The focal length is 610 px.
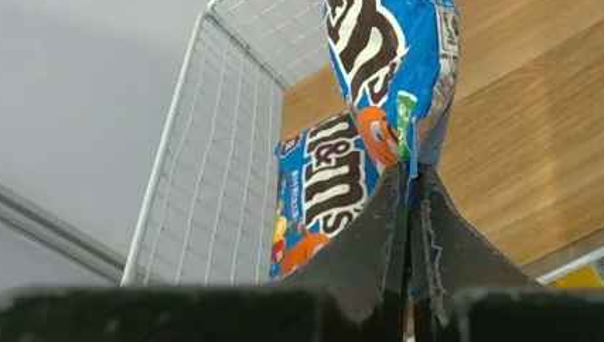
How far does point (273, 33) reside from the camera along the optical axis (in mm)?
366

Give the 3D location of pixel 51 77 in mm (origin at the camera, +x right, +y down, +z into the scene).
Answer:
(-239, -94, 642)

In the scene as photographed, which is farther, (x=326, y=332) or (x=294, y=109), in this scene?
(x=294, y=109)

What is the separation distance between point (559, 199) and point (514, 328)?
18.9 cm

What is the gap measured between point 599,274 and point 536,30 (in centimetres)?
14.7

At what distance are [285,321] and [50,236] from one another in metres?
0.895

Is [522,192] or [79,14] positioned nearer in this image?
[522,192]

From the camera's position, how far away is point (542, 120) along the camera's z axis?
0.230m

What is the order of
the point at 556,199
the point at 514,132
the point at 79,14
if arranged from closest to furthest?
the point at 556,199
the point at 514,132
the point at 79,14

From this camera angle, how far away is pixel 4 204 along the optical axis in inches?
32.86

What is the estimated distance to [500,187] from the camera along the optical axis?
0.225m

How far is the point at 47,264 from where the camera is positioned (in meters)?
0.878

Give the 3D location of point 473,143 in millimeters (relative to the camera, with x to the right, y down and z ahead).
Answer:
(72, -11, 248)

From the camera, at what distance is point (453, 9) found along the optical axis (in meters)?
0.143

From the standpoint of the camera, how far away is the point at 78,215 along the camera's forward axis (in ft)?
2.809

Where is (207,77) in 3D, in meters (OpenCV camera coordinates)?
(-0.047, -0.049, 0.325)

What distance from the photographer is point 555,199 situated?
0.205 meters

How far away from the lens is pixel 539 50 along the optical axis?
0.254m

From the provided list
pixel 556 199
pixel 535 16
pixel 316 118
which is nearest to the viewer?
pixel 556 199

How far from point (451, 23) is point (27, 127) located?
2.186 ft

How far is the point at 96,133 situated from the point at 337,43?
580mm

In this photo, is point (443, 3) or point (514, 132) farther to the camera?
point (514, 132)

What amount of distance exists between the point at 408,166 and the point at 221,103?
0.198 meters
